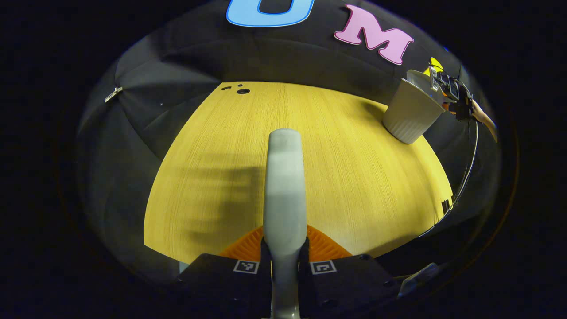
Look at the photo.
(1) Tell me the depth offset from pixel (209,181) to pixel (360,166). (Unit: cm)
Solution: About 5.7 centimeters further away.
(2) depth check: pixel (387,173) vs pixel (234,218), which is farther
Solution: Pixel (387,173), by depth.
(3) What distance is pixel (188,205) from the camera at? (Unit: cm)
Solution: I'd estimate 20.5 centimeters.
(4) Estimate depth: pixel (225,206). (Unit: cm)
Solution: It's roughly 21.9 centimeters from the lens.
(5) how far away is pixel (402,130) from the camera in this shot
(Unit: cm)
Solution: The depth is 37.1 centimeters.
